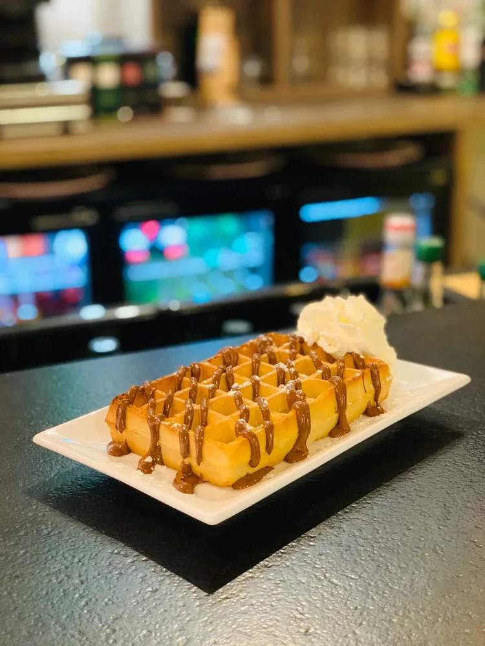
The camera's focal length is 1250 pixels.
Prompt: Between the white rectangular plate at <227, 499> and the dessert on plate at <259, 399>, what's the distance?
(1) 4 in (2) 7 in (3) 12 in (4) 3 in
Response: 4

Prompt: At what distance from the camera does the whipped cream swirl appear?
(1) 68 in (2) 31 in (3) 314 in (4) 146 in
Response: 2

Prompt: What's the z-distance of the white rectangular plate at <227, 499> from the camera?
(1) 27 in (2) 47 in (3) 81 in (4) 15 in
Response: 1

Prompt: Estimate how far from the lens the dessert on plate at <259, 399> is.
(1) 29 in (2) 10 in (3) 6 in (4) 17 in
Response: 1

